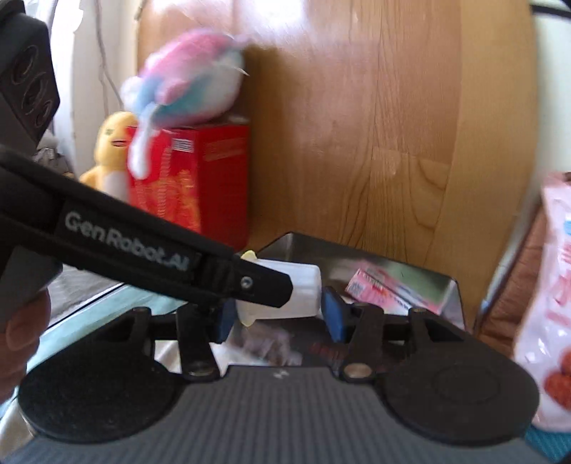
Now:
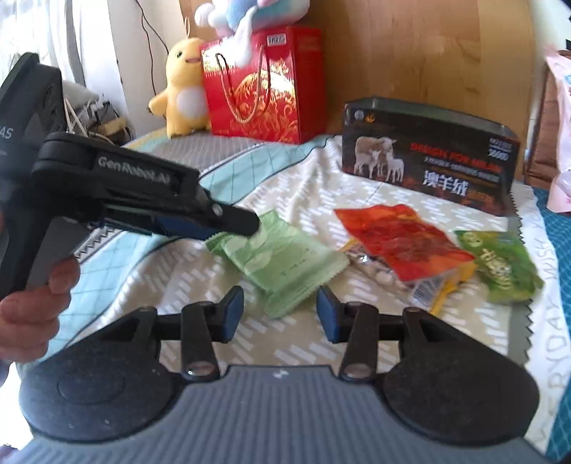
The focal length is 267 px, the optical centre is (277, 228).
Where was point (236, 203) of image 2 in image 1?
hidden
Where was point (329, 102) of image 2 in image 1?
[252, 214]
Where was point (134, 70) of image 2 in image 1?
[87, 125]
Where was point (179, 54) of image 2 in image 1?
[109, 132]
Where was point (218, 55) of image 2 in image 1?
hidden
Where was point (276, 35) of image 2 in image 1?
[180, 140]
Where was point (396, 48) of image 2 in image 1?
[334, 160]
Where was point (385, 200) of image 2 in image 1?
hidden
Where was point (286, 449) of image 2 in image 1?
on the gripper
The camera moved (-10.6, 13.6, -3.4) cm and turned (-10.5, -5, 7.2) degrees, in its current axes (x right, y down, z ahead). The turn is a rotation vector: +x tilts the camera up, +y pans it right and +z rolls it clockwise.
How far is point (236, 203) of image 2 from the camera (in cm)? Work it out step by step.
In image 1: hidden, so can't triangulate
Depth ≈ 26.6 cm
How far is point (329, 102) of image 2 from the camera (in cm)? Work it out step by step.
In image 1: (252, 214)
Lens distortion: too large to triangulate
Depth ≈ 44.0 cm
